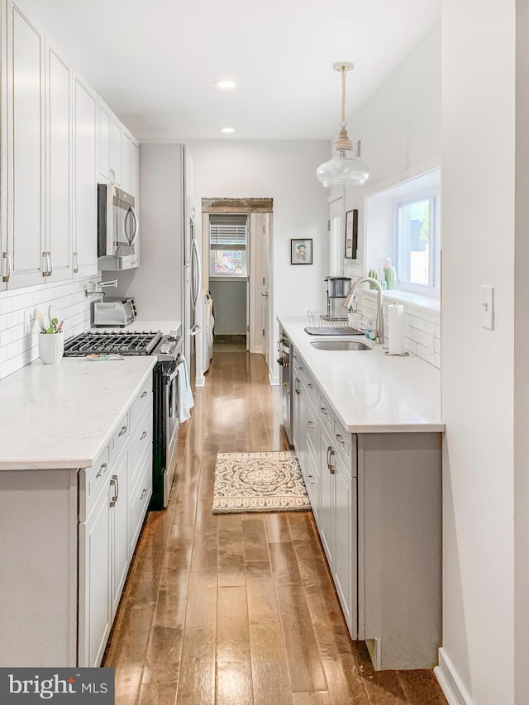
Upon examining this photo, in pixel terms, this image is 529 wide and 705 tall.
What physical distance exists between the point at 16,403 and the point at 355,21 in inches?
100

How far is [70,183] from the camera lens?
9.79 ft

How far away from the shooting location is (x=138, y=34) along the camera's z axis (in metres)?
3.53

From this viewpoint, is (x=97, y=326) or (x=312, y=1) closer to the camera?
(x=312, y=1)

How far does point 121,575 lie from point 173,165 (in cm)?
359

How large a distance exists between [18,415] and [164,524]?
53.2 inches

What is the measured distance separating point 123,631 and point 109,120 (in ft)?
9.57

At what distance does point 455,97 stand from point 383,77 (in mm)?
2714

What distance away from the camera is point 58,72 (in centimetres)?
274

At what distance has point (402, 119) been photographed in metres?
4.00

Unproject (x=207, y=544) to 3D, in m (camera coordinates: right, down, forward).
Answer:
(-0.28, 0.93, 3.15)

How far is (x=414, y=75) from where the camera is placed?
376 cm

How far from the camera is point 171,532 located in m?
3.28

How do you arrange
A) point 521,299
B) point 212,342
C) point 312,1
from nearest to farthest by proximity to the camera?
point 521,299 < point 312,1 < point 212,342

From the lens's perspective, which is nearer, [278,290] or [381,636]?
[381,636]

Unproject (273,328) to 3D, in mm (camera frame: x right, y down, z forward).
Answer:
(97, -267, 7223)

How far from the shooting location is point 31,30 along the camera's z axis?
2357mm

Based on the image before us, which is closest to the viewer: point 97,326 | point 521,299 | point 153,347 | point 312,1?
point 521,299

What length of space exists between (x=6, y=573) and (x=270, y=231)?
5674 mm

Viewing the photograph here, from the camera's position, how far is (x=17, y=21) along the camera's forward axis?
2.19 m

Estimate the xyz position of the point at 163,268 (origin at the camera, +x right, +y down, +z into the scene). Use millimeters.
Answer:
(-822, -685, 5262)

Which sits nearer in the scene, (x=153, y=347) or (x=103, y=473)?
(x=103, y=473)

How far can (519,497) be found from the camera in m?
1.54
